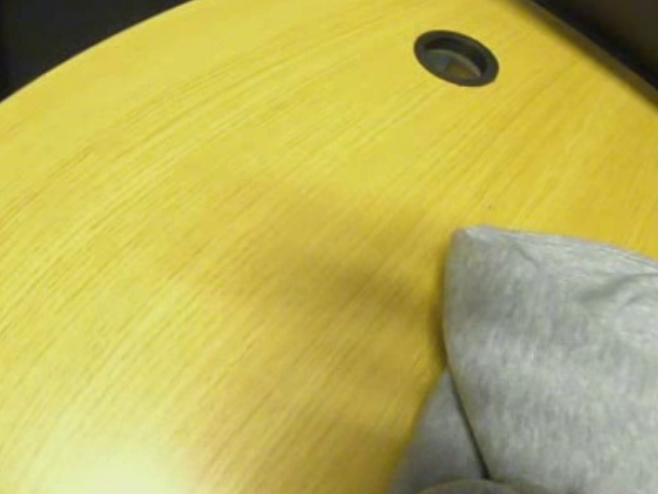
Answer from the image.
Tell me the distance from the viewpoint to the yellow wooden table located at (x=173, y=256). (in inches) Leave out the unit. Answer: 7.6
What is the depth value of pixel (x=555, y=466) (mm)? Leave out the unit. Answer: 136
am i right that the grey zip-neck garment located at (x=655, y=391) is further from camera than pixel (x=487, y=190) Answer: No
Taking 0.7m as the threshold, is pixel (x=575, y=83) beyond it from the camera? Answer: No
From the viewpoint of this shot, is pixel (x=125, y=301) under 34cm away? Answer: Yes
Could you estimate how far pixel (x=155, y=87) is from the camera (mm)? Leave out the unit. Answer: 235
